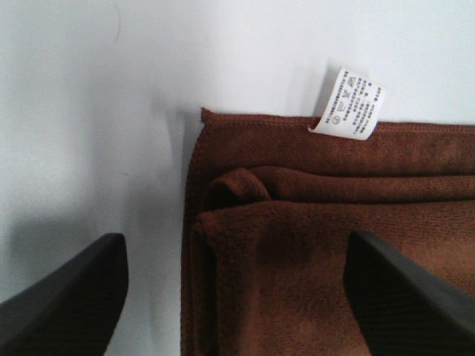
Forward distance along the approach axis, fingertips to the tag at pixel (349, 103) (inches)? I'd say 2.1 in.
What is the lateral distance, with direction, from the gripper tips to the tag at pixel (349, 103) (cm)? My estimate is 4.9 cm to the right.
